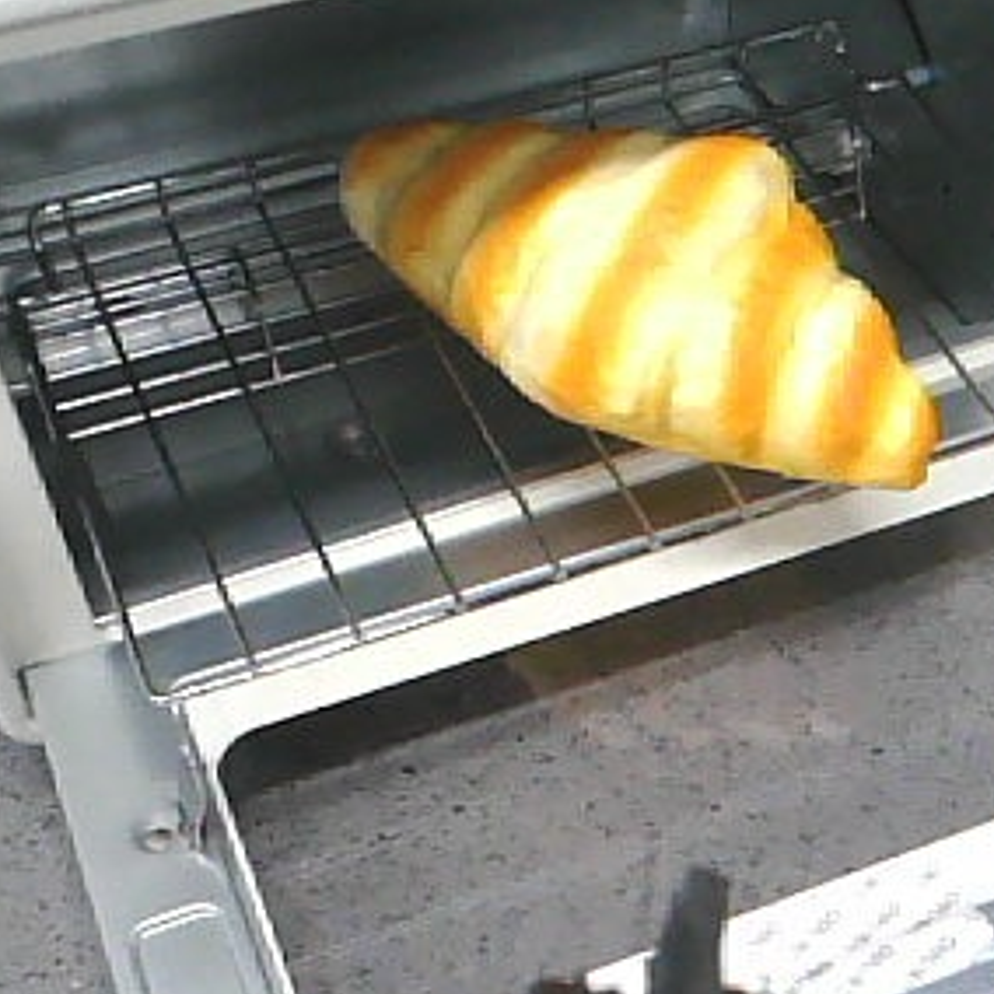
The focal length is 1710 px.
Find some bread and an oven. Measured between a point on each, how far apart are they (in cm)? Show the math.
Bread: at (649, 281), depth ≈ 36.6 cm
Oven: at (400, 673), depth ≈ 40.2 cm
Offset in the image plane ≈ 10.1 cm
Depth offset = 40.2 - 36.6 = 3.6 cm
Distance = √(offset in the image plane² + depth offset²) = √(10.1² + 3.6²) = 10.7 cm
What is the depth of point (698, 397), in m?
0.371
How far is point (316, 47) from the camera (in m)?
0.509
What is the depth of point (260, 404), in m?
0.477
